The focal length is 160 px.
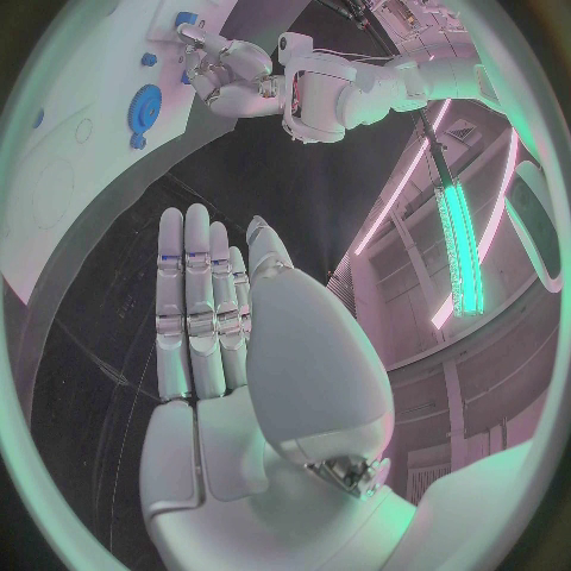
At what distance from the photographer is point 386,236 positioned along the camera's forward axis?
2688 millimetres

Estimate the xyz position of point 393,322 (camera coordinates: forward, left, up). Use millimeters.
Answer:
(2255, -1877, -505)

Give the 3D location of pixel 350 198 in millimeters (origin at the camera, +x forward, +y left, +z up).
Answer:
(1082, -532, 528)

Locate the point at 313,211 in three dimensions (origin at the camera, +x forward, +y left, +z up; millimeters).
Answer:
(1087, -239, 423)

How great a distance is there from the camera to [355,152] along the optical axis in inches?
35.79

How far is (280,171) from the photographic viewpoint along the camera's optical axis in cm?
91.0

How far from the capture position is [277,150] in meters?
0.840

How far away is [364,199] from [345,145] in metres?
0.383

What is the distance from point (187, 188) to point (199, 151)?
19.6cm

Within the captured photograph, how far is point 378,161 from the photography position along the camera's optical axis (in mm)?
956

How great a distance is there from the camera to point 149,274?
610mm

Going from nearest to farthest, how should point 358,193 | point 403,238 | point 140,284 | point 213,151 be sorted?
point 140,284 < point 213,151 < point 358,193 < point 403,238

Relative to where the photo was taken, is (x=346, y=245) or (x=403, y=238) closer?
(x=346, y=245)

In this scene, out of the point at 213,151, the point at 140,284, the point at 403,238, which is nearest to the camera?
the point at 140,284

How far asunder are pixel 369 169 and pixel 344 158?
239 millimetres

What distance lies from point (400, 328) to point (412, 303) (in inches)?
15.06

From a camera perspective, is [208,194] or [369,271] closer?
[208,194]

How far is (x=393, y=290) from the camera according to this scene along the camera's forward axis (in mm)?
2411

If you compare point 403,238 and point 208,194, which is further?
point 403,238

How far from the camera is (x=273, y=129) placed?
2.519 feet

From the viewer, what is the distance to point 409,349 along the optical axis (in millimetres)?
1864

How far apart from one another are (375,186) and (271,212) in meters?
0.850

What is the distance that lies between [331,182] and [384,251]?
2.374m
